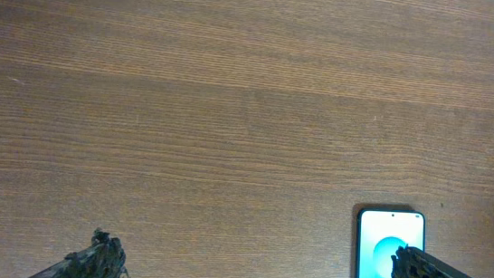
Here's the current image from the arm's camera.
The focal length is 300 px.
1. The phone closer than 20 centimetres to the fingertips? Return a boolean.
False
